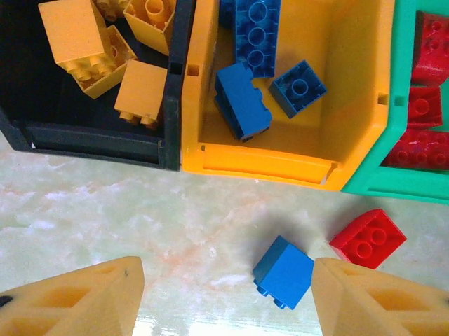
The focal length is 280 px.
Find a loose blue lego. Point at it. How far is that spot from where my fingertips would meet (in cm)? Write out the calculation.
Where the fingertips would meet: at (227, 253), depth ≈ 9.5 cm
Loose blue lego: at (284, 271), depth ≈ 20.1 cm
Forward = object depth - fingertip depth = 20.1 - 9.5 = 10.6 cm
Right of the fingertips ≈ 4.3 cm
Down from the fingertips ≈ 4.6 cm
Straight-line distance = √(forward² + right² + down²) = √(10.6² + 4.3² + 4.6²) = 12.3 cm
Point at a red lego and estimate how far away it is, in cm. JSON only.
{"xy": [368, 239], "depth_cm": 21.7}
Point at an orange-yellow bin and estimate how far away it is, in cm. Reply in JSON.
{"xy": [259, 168], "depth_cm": 19.7}
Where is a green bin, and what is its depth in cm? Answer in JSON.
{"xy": [393, 182], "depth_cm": 19.9}
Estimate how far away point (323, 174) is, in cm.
19.7
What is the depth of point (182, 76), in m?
0.155
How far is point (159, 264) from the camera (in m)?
0.226
